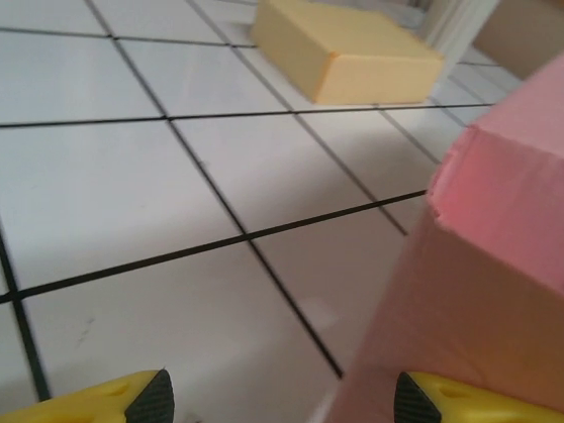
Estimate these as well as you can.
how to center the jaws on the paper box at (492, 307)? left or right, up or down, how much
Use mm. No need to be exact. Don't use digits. right by thirty-nine millimetres / up by twenty-nine millimetres
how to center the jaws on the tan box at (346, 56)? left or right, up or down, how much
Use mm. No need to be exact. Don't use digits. right by forty-eight millimetres / up by sixty-six millimetres
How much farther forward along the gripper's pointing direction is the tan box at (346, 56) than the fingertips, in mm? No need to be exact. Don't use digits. two hundred sixty-four millimetres
